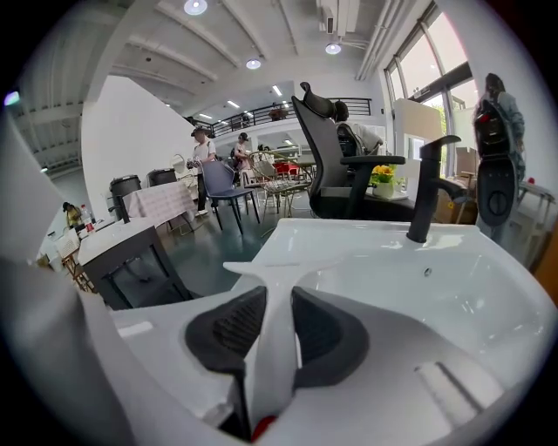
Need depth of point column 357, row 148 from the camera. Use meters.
0.92 m from the camera.
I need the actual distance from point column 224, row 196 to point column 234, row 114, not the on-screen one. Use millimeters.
Approximately 6378 mm.
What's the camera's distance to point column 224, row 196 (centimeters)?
Maybe 127 cm.
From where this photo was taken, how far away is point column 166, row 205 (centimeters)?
116 cm or so.
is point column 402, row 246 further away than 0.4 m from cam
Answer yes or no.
No.
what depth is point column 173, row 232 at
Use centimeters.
Close to 162 cm.
